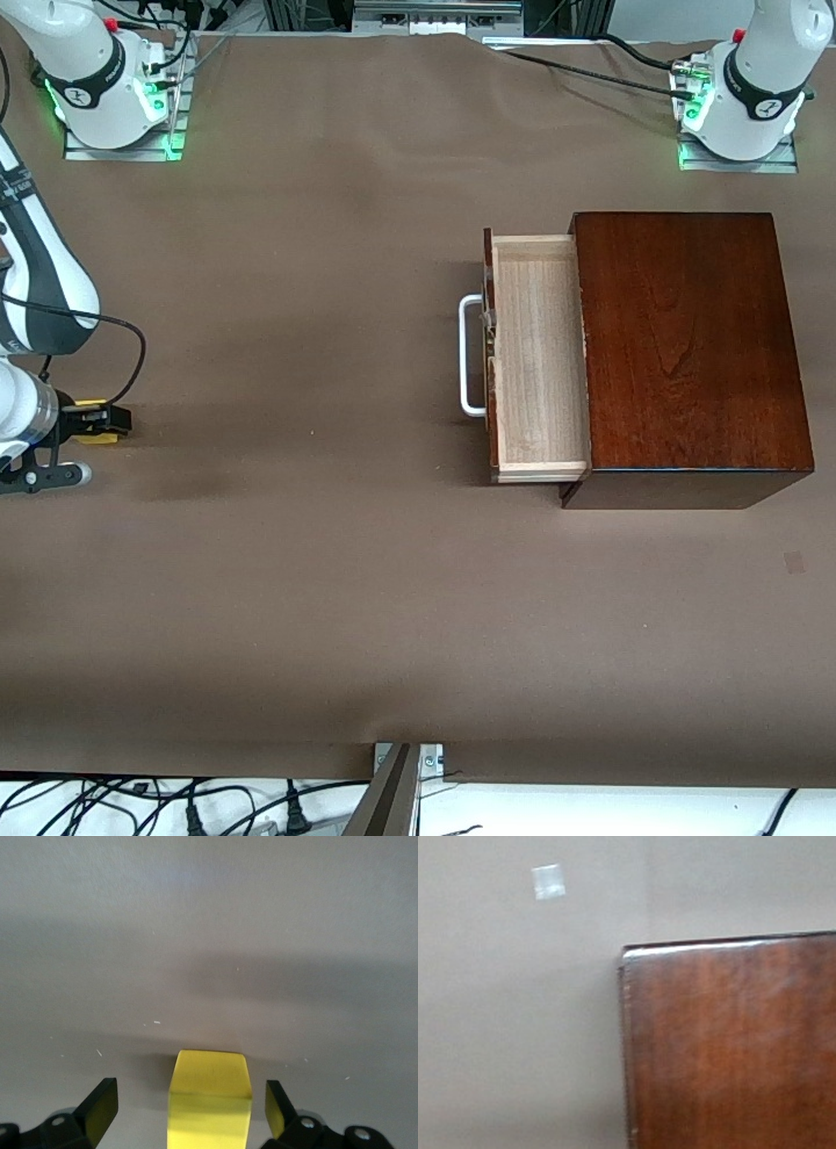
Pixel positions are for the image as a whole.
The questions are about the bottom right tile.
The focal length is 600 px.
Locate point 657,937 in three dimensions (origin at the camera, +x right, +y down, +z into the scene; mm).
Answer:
(27, -50, 568)

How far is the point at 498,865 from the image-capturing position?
1.828 feet

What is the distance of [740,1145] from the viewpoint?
0.364 meters

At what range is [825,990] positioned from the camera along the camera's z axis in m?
0.365

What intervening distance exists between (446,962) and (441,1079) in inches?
4.52

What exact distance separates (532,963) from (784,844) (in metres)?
0.253

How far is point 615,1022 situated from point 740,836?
20.4cm

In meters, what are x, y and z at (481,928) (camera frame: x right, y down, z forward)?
(-0.138, -0.061, 0.558)

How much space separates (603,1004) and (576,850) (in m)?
0.145

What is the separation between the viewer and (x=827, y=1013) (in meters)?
0.365

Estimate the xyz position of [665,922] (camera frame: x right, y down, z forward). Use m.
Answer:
(0.034, -0.064, 0.567)

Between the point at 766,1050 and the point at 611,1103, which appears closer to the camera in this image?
the point at 766,1050

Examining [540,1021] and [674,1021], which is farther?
[540,1021]

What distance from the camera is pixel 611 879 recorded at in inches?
22.19

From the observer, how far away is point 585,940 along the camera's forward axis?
1.849 ft

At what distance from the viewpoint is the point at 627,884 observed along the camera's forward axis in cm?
56.5

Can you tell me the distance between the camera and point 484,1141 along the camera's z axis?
1.847ft

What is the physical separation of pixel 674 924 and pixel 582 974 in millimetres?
97

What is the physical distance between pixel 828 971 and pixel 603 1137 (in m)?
0.290

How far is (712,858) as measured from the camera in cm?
56.9
